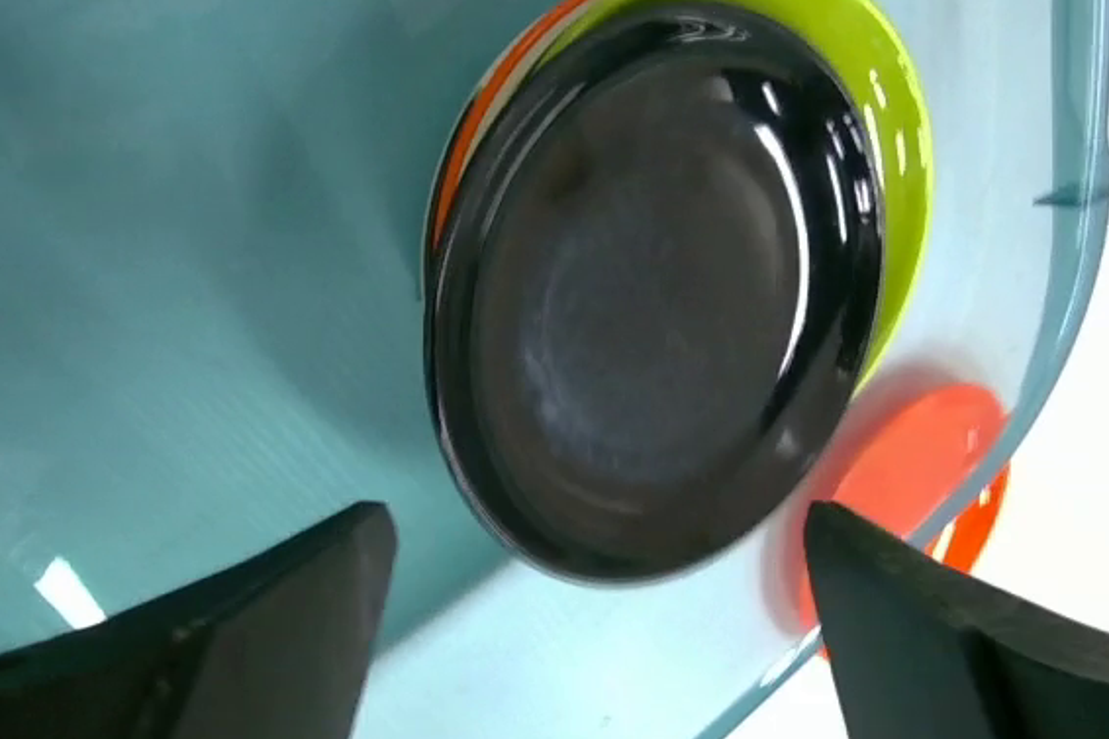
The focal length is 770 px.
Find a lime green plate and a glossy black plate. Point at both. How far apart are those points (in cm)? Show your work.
Lime green plate: at (890, 138), depth ≈ 22.3 cm
Glossy black plate: at (639, 304), depth ≈ 19.8 cm
Offset across the image ≈ 9.1 cm
Depth offset = 22.3 − 19.8 = 2.5 cm
Total distance = √(offset across the image² + depth offset²) = √(9.1² + 2.5²) = 9.4 cm
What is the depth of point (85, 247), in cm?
16.9
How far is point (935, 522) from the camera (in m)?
0.40
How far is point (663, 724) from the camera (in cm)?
34.8
